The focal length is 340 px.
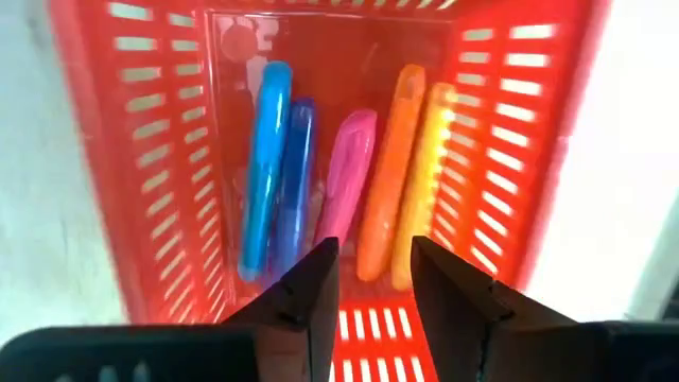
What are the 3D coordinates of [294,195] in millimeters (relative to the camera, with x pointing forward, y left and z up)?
(126, 19, -2)

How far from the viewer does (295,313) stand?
0.061 m

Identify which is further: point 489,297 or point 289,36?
point 289,36

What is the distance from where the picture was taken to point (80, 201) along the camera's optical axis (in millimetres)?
135

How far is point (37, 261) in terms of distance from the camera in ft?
0.469

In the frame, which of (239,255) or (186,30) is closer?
(186,30)

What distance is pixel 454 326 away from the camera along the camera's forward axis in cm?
7.3

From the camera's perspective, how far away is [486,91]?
10.9cm

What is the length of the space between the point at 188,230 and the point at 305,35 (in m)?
0.076

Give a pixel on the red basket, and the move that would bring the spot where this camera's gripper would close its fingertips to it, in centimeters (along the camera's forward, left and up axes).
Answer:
[96,158], offset (-3.2, 6.7, 2.6)

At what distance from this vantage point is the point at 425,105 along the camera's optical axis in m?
0.125

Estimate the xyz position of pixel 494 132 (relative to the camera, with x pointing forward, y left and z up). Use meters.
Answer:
(0.107, -0.047, 0.018)

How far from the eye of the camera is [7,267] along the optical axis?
0.143 m

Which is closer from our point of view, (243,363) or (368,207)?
(243,363)

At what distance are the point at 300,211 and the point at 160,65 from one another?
0.212 feet

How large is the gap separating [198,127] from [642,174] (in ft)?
0.624

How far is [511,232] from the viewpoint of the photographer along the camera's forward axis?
0.103 metres

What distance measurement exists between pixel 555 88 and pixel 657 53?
0.304 ft
